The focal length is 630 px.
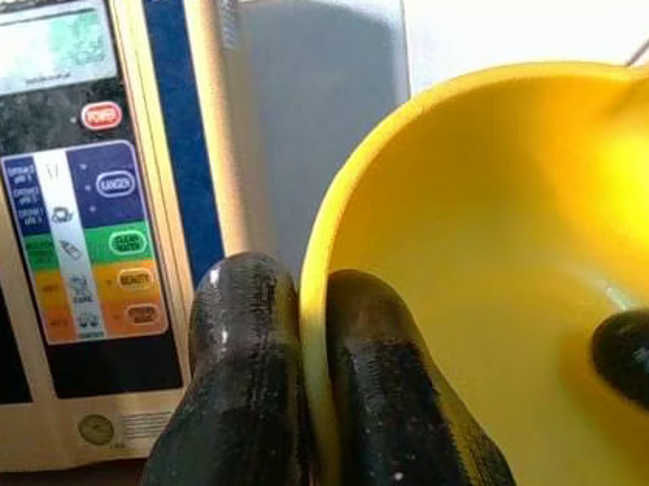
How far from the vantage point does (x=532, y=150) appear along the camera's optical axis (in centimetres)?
14.5

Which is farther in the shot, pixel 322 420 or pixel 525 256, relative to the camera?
pixel 525 256

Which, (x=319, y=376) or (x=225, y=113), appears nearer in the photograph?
(x=319, y=376)

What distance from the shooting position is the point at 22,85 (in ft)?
0.94

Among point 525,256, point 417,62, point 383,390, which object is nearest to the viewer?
point 383,390

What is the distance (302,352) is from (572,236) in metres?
0.10

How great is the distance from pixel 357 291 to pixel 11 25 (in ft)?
0.87

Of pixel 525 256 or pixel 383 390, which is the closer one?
pixel 383 390

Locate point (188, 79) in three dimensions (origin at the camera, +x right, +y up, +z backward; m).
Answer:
(-0.064, 0.076, -0.288)

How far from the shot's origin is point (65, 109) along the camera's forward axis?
288 mm

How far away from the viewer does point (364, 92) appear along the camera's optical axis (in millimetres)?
454

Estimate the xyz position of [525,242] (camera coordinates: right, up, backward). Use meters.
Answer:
(0.048, 0.000, -0.153)

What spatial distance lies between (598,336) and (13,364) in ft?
0.94

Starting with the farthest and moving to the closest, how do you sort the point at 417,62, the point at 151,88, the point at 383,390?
the point at 417,62, the point at 151,88, the point at 383,390

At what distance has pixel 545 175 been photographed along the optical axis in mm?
149

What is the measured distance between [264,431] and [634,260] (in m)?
0.12

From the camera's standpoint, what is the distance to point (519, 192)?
14.9cm

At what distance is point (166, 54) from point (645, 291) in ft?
0.73

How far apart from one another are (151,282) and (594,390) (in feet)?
0.72

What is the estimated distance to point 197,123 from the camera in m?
0.29

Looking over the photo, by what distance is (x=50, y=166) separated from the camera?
294mm

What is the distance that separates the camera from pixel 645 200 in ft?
0.50

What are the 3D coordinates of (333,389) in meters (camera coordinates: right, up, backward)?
(0.001, -0.018, -0.076)
